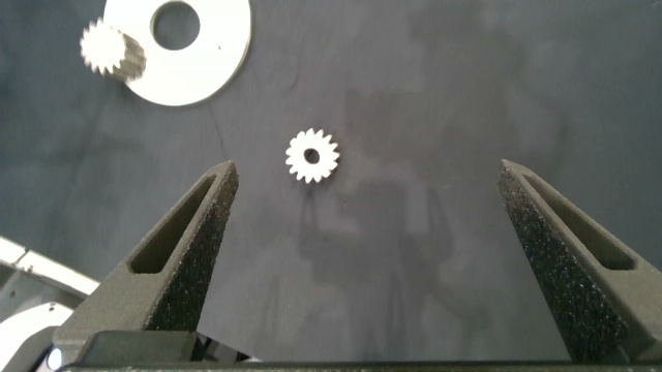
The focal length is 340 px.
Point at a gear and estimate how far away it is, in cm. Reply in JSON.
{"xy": [313, 155], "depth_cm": 28.3}
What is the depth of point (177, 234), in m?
0.094
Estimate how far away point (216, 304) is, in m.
0.310
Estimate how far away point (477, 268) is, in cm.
28.5
